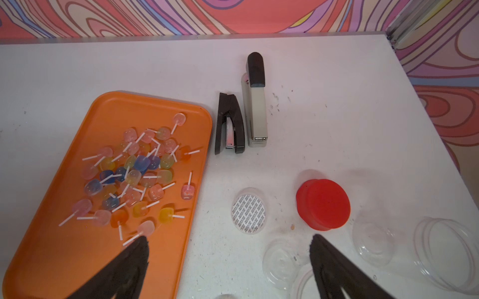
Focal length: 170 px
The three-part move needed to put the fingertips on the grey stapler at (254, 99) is 0.04 meters right, 0.03 meters up and 0.22 meters forward.
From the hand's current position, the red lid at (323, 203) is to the right.
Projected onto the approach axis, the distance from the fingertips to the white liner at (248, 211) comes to 0.13 meters.
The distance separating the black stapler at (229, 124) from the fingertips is 0.21 meters.
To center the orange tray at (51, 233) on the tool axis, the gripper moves 0.26 meters left and 0.12 meters down.
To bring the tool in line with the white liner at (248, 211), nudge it right.
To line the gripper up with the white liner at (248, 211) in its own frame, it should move 0.02 meters right and 0.11 meters down.
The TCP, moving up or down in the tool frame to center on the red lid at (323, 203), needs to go 0.09 meters down.
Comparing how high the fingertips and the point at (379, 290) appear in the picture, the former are higher.
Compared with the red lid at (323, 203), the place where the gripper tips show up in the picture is lower.
